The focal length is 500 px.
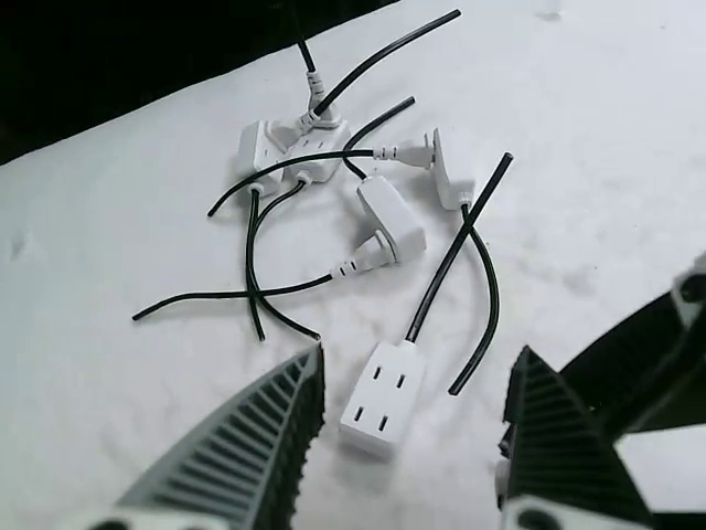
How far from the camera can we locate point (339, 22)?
0.482 meters

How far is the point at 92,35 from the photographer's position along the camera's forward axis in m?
0.461

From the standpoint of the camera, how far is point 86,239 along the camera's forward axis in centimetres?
35.9

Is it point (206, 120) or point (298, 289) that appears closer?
point (298, 289)

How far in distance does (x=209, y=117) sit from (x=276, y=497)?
0.393 m

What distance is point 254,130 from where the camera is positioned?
0.351 meters

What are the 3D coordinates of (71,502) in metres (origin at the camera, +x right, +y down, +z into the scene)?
(-0.139, 0.117, 0.245)

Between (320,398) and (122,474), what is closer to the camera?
(320,398)

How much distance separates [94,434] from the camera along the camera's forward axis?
0.870 feet

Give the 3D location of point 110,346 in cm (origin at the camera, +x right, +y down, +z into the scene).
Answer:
(-14.5, 4.8, 29.8)

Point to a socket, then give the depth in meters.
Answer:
(381, 403), 0.234 meters

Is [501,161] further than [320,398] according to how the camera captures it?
Yes

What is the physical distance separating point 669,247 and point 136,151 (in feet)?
1.272

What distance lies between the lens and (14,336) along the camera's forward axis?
0.316 metres

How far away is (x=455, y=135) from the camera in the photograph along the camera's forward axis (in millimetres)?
314

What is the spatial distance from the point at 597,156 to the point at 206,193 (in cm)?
26.7

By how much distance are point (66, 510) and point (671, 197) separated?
364 mm

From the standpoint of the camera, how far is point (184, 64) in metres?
0.515

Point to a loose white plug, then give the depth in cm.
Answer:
(393,216), 27.8 cm
